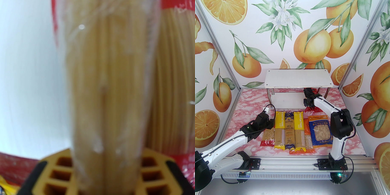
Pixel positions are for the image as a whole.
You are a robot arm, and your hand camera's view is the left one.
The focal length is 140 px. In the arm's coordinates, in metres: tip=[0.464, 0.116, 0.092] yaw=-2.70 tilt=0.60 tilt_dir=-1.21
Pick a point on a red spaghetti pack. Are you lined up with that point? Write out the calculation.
Red spaghetti pack: at (107, 73)
Spot straight below the gripper: (110, 150)
Gap right in the image: about -0.005 m
Gap up in the image: about 0.046 m
Image right, in the arm's axes = (cos(yaw), sin(yaw)) = (cos(-2.70), sin(-2.70)) = (-0.904, -0.427)
Image up, in the arm's axes = (-sin(yaw), cos(yaw)) = (0.427, -0.904)
Move = gap right * image right + gap up * image up = -0.005 * (-0.904, -0.427) + 0.046 * (0.427, -0.904) = (0.024, -0.039) m
Goal = tip + move = (0.464, 0.116) + (0.024, -0.039) = (0.488, 0.077) m
Length of the move = sqrt(0.024^2 + (-0.039)^2) = 0.046 m
Lined up (within 0.02 m)? 0.046 >= 0.02, so no
